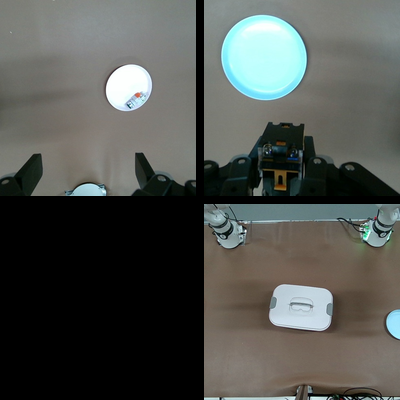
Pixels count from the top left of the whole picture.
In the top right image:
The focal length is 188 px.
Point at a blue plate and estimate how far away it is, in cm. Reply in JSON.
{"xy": [264, 57], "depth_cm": 42.1}
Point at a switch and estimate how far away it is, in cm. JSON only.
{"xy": [281, 155], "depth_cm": 11.9}
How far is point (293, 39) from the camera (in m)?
0.40
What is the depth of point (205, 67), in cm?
43.6
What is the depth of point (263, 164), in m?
0.12
